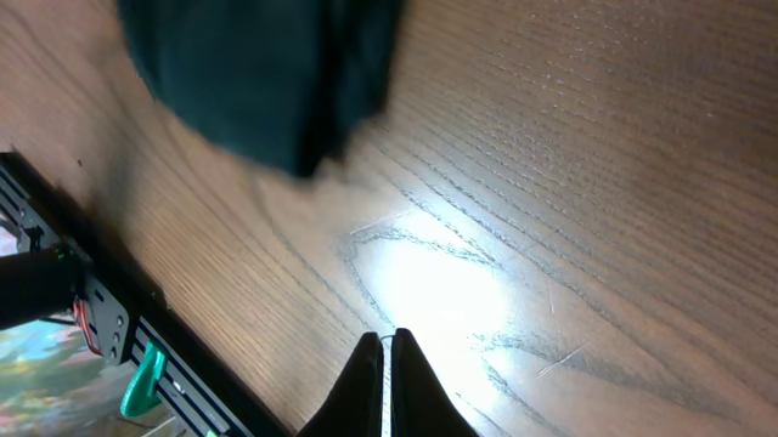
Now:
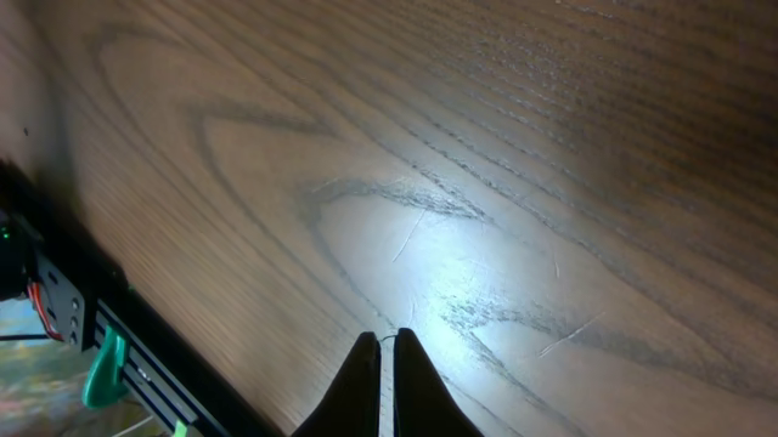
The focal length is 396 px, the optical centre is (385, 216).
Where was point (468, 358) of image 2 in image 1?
[478, 378]
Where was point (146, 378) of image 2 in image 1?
[180, 390]
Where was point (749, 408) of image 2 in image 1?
[697, 420]
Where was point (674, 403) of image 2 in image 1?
[642, 416]
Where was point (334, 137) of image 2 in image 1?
[372, 191]
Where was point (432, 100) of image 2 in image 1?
[455, 168]
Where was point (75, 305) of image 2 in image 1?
[120, 321]
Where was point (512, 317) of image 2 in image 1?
[515, 344]
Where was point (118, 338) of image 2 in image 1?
[158, 352]
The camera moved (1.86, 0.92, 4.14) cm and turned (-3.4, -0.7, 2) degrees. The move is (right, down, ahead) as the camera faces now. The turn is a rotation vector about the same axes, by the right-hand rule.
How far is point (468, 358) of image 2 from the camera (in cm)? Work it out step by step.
Same point in image 1: (478, 378)
Lens distortion: small
With the camera's turn undone = (478, 378) rotated by (3.4, 0.7, -2) degrees = (486, 348)
Disparity in x = 486 - 468 = 18 px
Pixels from centre = 486 - 385 = 101 px
Depth = (focal length * move right - pixels from centre * move ahead) / disparity = (396 * 1.86 - 101 * 4.14) / 18 = (736.56 - 418.14) / 18 = 318.42 / 18 = 17.7 cm
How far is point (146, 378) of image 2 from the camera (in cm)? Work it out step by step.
Same point in image 1: (180, 390)
Lens distortion: small
With the camera's turn undone = (180, 390) rotated by (3.4, 0.7, -2) degrees = (197, 368)
Disparity in x = 197 - 146 = 51 px
Pixels from centre = 197 - 385 = -188 px
Depth = (focal length * move right - pixels from centre * move ahead) / disparity = (396 * 1.86 - (-188) * 4.14) / 51 = (736.56 - (-778.32)) / 51 = 1514.88 / 51 = 29.7 cm
